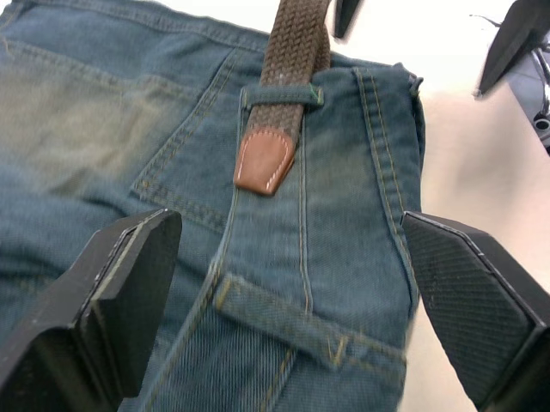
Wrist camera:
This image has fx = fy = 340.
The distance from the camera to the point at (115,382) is 6.5 centimeters.
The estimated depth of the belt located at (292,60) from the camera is 22.5 centimeters.
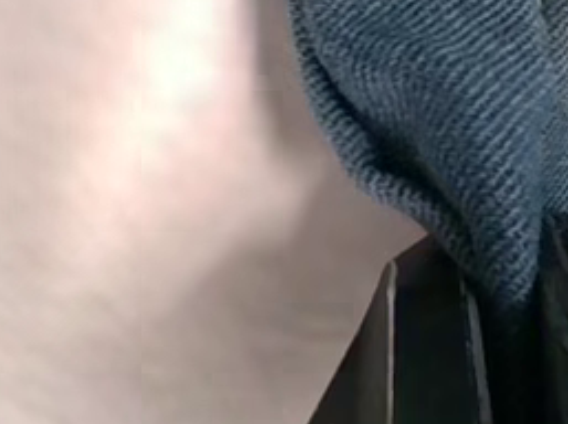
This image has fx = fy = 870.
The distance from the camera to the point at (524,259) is 7.3 centimeters.
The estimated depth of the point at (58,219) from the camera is 10.9 centimeters.
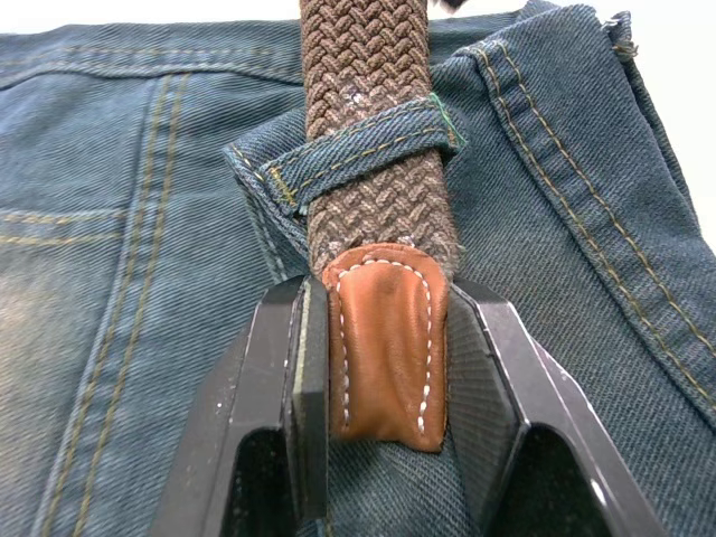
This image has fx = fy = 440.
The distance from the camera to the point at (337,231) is 9.4 centimeters.
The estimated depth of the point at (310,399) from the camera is 6.1 centimeters.
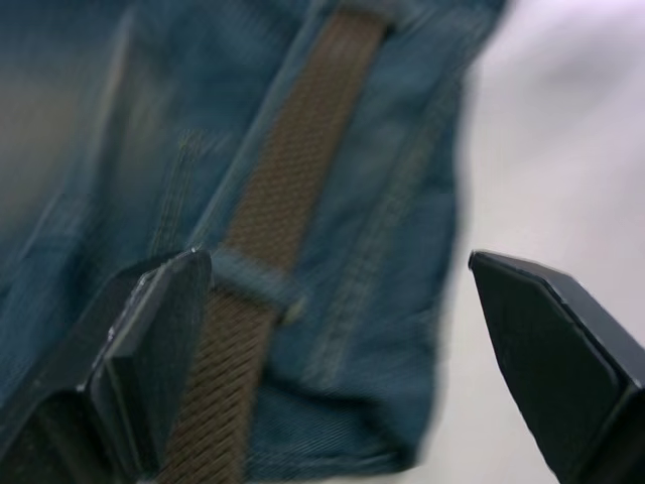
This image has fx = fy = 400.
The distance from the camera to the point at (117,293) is 6.8 centimeters.
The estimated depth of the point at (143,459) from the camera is 6.8 centimeters.
